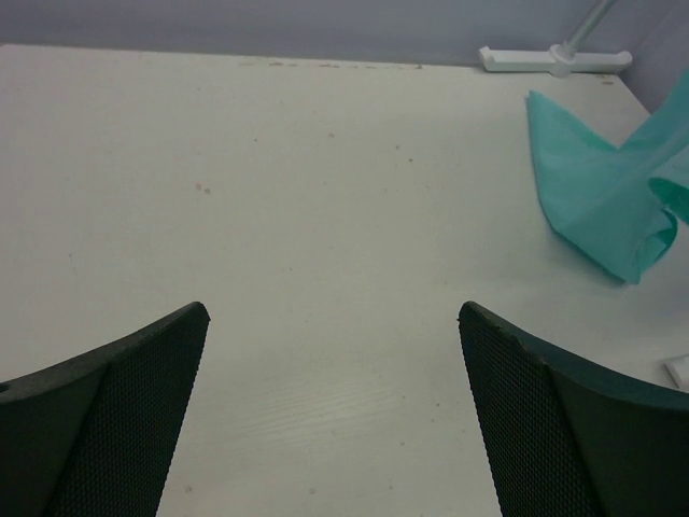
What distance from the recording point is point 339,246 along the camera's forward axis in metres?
0.459

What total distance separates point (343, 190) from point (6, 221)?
337 millimetres

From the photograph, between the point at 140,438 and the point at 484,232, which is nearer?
the point at 140,438

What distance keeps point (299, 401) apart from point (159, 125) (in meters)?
0.356

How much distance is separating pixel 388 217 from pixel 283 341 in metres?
0.198

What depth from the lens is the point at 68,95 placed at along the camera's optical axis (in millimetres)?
481

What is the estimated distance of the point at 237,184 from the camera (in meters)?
0.470

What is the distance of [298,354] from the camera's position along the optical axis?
1.265 feet

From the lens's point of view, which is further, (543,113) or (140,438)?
(543,113)

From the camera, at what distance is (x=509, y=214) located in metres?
0.547

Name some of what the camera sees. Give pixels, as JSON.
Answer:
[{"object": "t-shirt", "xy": [596, 194]}]

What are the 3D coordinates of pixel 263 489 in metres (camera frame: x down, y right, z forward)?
(0.177, -0.069, 0.324)

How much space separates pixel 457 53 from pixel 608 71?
0.343 meters

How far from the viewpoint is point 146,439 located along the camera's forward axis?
0.103m

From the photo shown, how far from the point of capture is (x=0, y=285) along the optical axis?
35.6 cm

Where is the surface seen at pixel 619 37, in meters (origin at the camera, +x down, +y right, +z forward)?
(-0.434, 0.518, 0.801)

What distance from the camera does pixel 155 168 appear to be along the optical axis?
45.6cm
